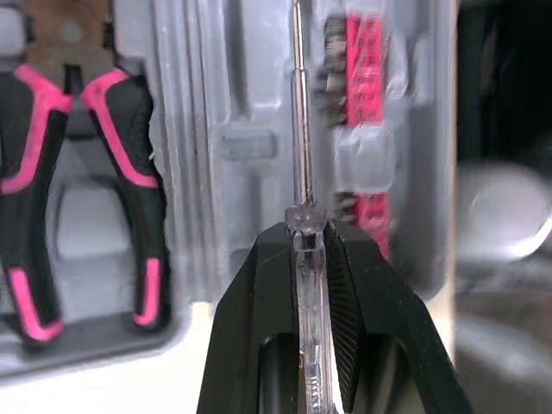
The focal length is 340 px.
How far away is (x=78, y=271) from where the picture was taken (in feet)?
0.424

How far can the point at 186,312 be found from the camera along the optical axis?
0.140 meters

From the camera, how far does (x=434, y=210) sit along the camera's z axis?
17.0 cm

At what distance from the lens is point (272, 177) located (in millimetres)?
150

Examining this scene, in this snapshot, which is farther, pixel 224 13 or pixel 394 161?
pixel 394 161

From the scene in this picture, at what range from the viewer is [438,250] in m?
0.171

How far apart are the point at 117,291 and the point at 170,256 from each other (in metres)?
0.025

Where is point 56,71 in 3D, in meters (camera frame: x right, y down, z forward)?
(-0.076, -0.047, 0.116)

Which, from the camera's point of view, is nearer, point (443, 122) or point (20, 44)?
point (20, 44)

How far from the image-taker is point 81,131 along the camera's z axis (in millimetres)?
123

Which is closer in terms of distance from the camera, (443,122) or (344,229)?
(344,229)

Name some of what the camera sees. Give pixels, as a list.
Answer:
- clear-handled screwdriver (300, 129)

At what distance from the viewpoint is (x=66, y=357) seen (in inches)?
4.87

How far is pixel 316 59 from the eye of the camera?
0.489 feet

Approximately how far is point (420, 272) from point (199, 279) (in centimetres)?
11.2

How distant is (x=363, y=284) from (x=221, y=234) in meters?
0.081

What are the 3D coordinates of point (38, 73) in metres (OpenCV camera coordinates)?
(-0.080, -0.045, 0.114)

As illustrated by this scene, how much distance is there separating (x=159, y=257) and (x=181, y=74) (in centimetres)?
7.1
